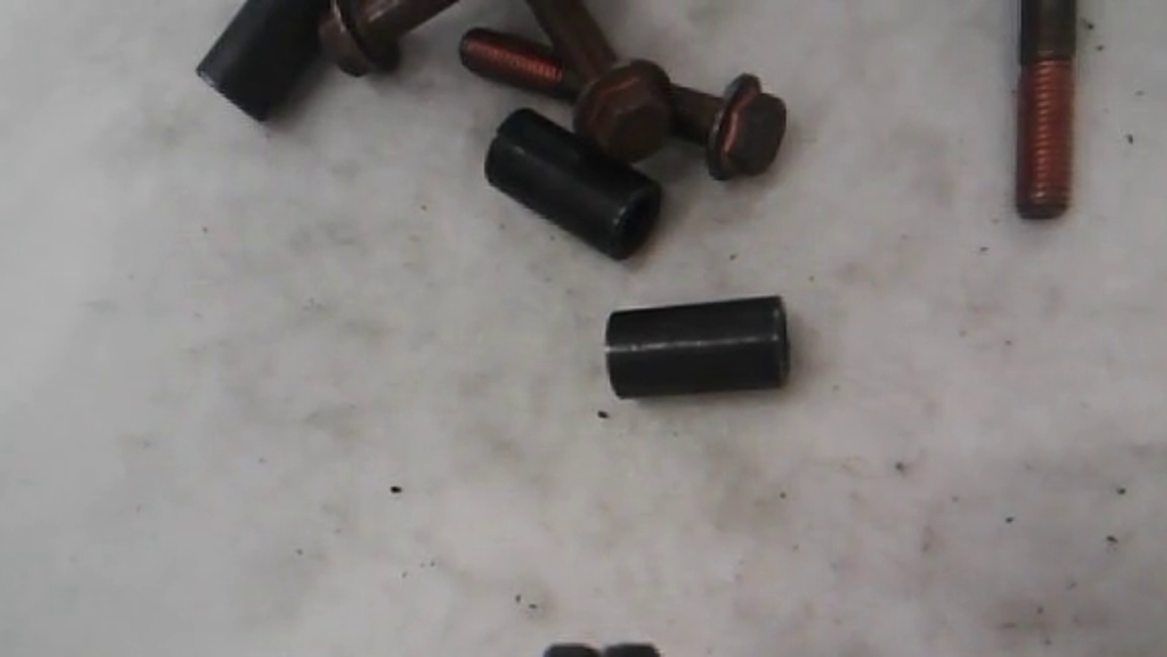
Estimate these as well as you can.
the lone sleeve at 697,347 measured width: 1.7 cm
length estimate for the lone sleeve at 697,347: 3.5 cm
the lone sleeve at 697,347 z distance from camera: 18.8 cm
